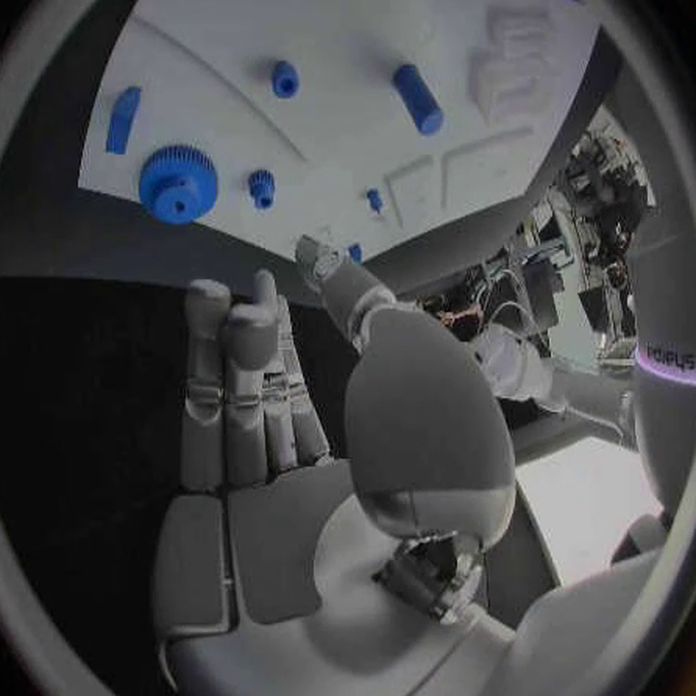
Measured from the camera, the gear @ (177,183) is 9.4 centimeters away.
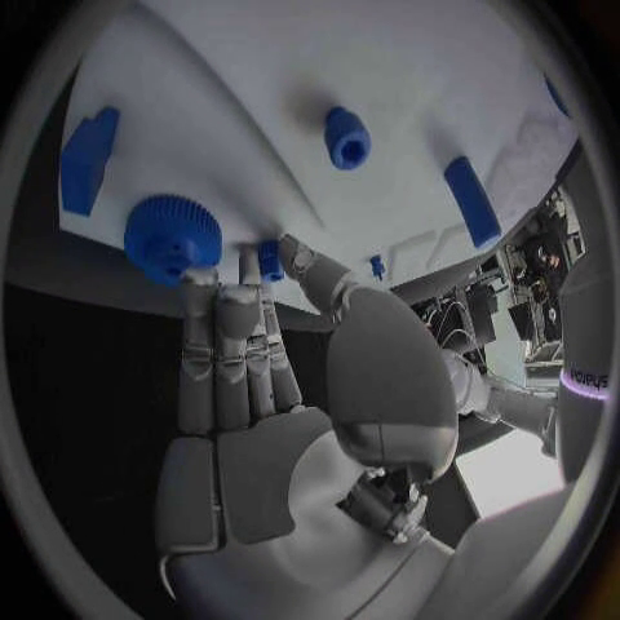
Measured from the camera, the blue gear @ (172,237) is 7.3 centimeters away.
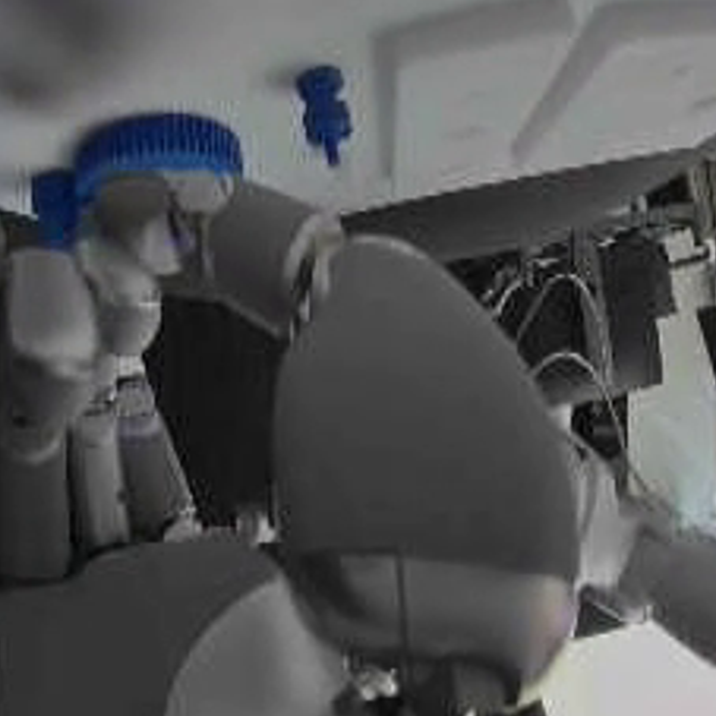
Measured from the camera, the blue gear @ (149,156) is 10.5 centimeters away.
